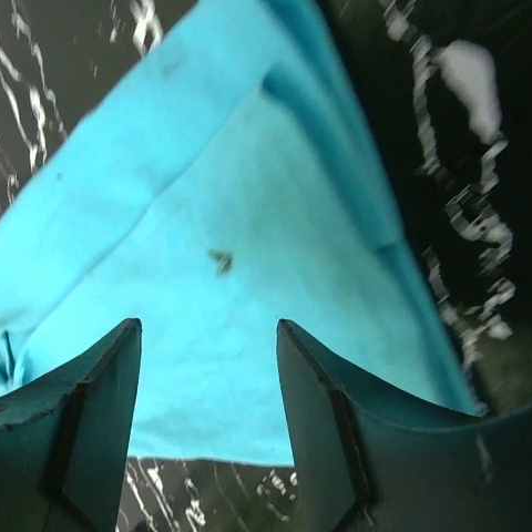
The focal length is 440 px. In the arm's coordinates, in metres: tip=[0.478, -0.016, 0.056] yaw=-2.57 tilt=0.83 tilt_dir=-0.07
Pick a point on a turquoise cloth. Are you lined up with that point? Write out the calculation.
Turquoise cloth: at (214, 205)
Going straight down, the gripper lands at: (275, 286)
Offset right in the picture ≈ -0.030 m
Offset up in the picture ≈ 0.030 m
Picture right, in the arm's axes = (cos(yaw), sin(yaw)) = (cos(-2.57), sin(-2.57)) = (-0.841, -0.541)
Picture up, in the arm's axes = (-sin(yaw), cos(yaw)) = (0.541, -0.841)
Move = offset right * picture right + offset up * picture up = -0.030 * (-0.841, -0.541) + 0.030 * (0.541, -0.841) = (0.041, -0.009) m
Goal = tip + move = (0.478, -0.016) + (0.041, -0.009) = (0.519, -0.025) m
Distance to move = sqrt(0.041^2 + (-0.009)^2) = 0.042 m
Lined up (within 0.02 m)? 0.042 >= 0.02, so no
